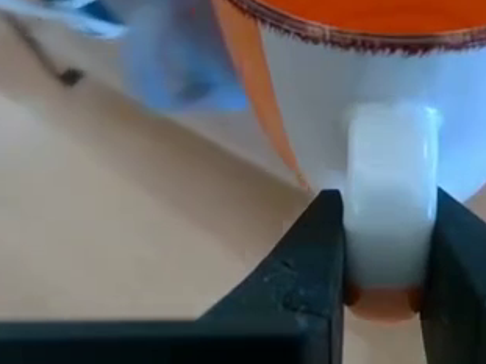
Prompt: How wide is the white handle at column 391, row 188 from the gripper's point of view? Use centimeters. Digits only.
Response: 1.6

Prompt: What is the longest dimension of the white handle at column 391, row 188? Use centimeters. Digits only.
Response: 3.3

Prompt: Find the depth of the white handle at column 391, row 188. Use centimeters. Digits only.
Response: 8.6

